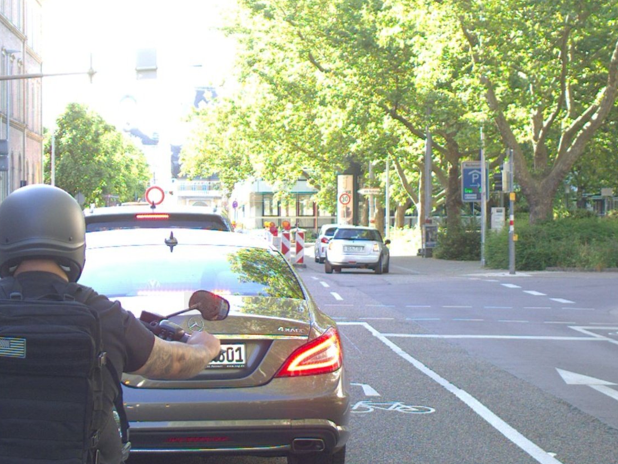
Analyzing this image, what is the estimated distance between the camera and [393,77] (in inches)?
2770

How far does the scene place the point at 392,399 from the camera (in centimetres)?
1599

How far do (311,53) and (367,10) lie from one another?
21.3ft

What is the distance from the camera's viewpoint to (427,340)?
24.0 meters

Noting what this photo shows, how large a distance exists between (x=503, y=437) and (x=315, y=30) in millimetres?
63306

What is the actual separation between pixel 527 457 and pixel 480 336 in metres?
12.8

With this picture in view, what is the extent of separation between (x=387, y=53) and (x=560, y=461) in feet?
195

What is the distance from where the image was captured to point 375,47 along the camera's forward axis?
70.8 m

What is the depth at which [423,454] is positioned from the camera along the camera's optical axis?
484 inches

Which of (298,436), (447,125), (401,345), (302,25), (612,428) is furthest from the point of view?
(302,25)

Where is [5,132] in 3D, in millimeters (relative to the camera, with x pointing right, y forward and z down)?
(-12078, 75537, -3955)

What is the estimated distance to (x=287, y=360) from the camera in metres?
9.75

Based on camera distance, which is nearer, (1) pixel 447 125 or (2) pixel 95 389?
(2) pixel 95 389

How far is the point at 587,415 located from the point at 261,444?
5.99 metres

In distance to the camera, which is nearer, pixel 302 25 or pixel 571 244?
pixel 571 244

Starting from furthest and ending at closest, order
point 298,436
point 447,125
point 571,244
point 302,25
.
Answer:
point 302,25, point 447,125, point 571,244, point 298,436

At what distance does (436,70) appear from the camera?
59.7 m

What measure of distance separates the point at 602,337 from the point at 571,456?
13.0 m

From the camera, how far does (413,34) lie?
6079 cm

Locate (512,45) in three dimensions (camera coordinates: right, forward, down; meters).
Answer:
(6.79, 64.27, -6.20)

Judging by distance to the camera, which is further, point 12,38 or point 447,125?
point 12,38

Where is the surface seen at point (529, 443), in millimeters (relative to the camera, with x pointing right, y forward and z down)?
(1505, 13072, 1430)

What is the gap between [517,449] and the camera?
501 inches
